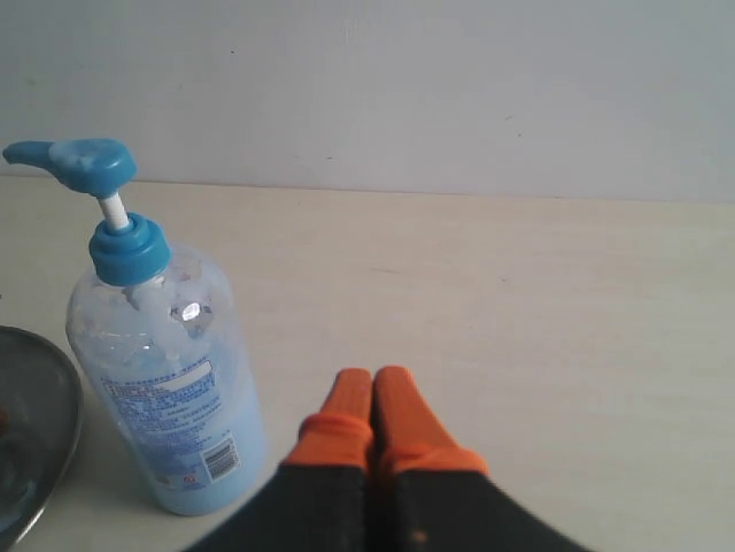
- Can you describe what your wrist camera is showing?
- I see a pale wooden surface against a plain light wall, with a blue-topped pump bottle on the left, part of a dark round dish at the left edge, and my orange-tipped gripper fingers at the bottom.
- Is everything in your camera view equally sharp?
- No, the dark lower parts of the gripper fingers look blurry, while the objects on the table are fairly clear.
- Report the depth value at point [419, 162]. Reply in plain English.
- Estimated at 25.5 in.
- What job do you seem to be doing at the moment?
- It isn't clear from this one photo, as my gripper is closed and doesn't appear to be holding anything.
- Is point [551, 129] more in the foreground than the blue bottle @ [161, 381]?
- No
